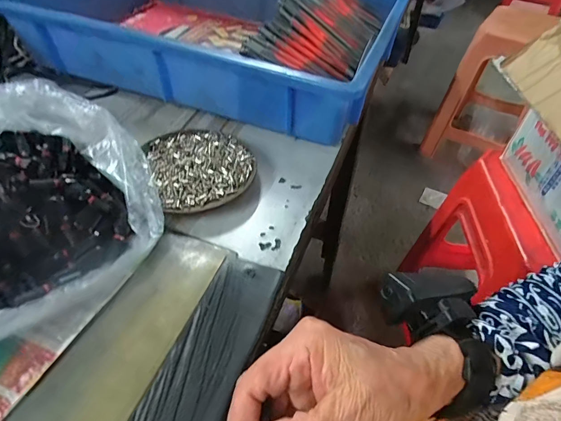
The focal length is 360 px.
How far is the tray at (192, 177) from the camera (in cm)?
34.0
